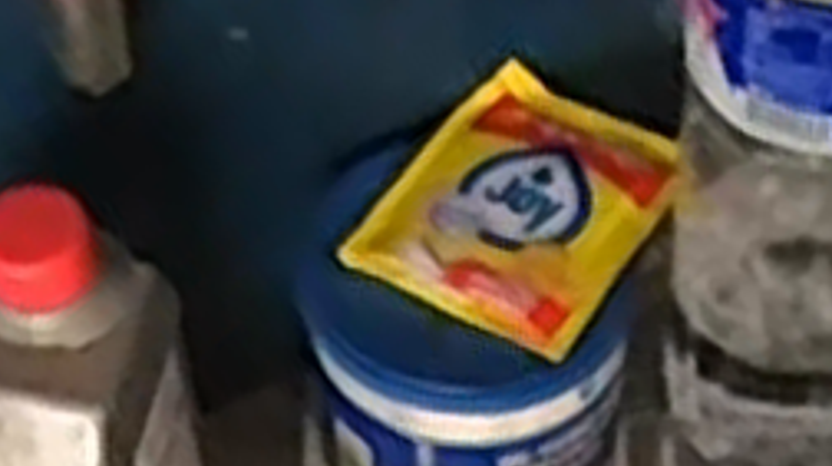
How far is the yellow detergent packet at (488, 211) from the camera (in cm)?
69.8
